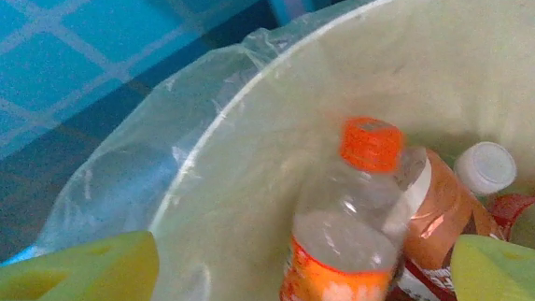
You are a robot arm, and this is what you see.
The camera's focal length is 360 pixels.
Q1. Relative to my fingertips, how far to the side is the orange cap? A rough figure will do. Tell me briefly.
A1. 3 centimeters right to line up with the orange cap.

Q2. What is the full left/right, up/down, forward/back move of the jaws toward the bin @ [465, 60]? A rough figure will do. Answer in a sentence.
A2. Shift 8 centimeters right, 2 centimeters up and 11 centimeters forward.

Q3. what depth is the orange cap at
A rough figure will do. Answer in a sentence.
A3. I'd estimate 19 centimeters.

